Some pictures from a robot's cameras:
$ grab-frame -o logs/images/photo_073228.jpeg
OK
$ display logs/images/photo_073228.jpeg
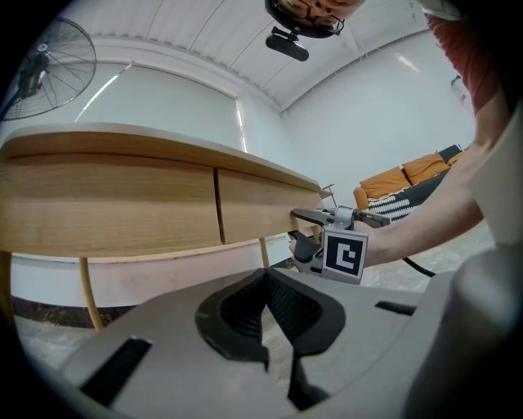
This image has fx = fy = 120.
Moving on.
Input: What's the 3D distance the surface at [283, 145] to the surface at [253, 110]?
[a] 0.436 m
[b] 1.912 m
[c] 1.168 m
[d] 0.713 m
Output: d
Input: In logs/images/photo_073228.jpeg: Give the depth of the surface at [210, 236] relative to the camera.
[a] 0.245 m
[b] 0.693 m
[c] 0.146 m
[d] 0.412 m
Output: c
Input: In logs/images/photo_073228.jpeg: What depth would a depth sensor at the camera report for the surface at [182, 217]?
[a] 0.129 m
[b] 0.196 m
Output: a
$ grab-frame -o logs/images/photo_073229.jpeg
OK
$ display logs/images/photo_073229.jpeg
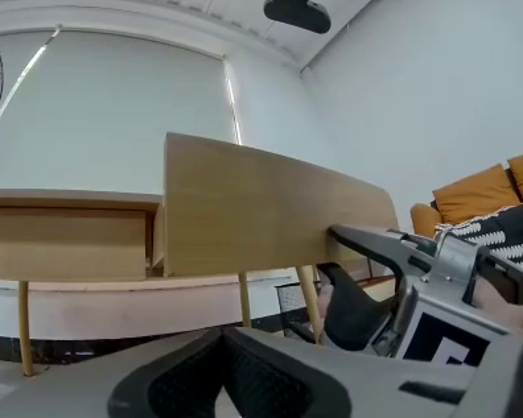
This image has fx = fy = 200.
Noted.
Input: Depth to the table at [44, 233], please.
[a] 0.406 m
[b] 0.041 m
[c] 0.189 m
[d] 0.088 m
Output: c
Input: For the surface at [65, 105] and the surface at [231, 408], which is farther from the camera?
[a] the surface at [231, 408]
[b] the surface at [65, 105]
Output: b
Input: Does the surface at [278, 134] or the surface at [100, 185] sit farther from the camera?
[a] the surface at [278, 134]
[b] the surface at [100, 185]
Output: a
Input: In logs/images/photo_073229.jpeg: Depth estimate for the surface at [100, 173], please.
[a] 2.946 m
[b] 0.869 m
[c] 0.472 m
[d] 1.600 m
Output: b
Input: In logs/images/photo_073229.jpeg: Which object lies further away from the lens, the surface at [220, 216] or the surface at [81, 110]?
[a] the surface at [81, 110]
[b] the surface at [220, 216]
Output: a
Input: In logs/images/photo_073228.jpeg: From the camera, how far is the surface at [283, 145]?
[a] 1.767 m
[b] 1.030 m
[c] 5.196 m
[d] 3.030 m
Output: a
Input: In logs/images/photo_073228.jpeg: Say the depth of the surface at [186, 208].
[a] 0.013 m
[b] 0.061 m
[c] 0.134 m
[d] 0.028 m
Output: c
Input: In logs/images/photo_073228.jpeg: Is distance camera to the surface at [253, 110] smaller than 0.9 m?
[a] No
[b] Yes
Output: a
